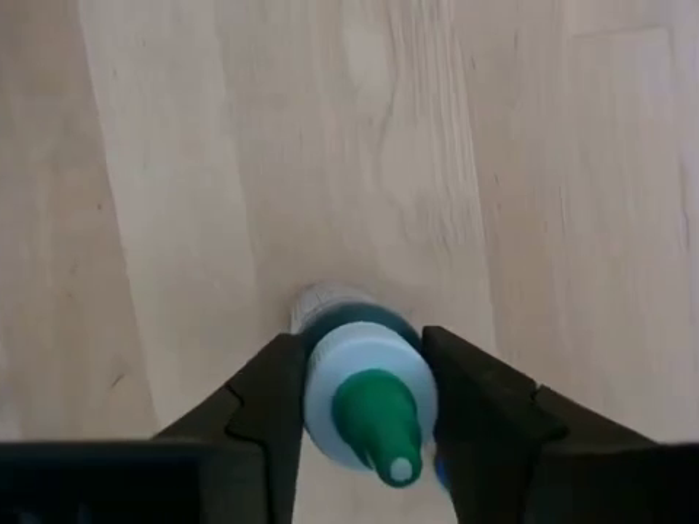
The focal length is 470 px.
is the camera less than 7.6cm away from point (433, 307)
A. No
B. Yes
A.
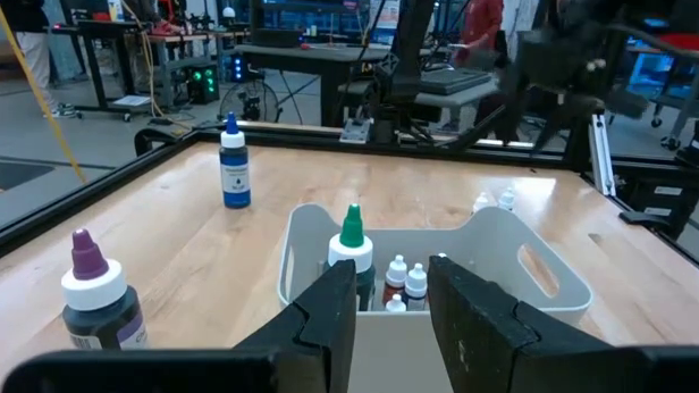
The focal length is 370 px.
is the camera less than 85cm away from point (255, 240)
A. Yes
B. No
A.
